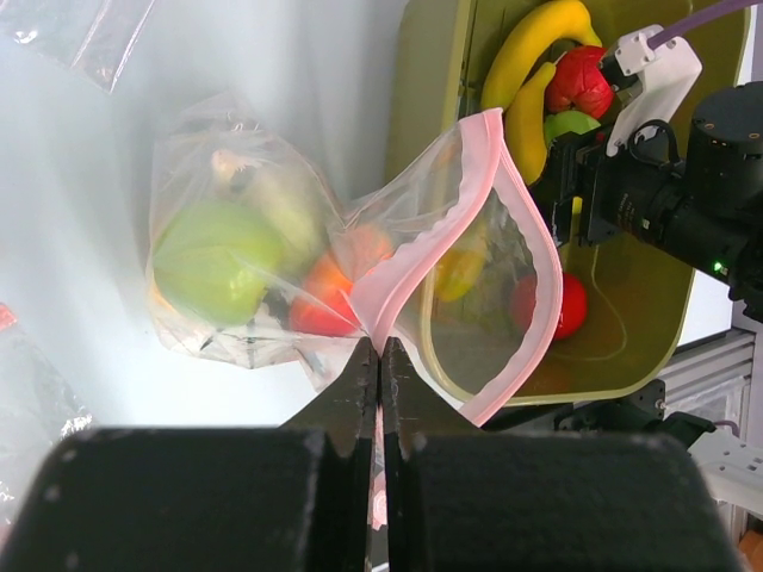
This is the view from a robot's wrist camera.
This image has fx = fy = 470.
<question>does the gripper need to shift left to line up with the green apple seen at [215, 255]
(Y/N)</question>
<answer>Y</answer>
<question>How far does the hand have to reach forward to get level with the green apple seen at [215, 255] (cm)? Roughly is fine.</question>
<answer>Around 16 cm to go.</answer>
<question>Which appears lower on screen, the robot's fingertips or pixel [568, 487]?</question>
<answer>In the 2D image, pixel [568, 487] appears lower than the robot's fingertips.</answer>
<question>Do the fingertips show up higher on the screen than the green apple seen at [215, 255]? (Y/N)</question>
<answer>N.</answer>
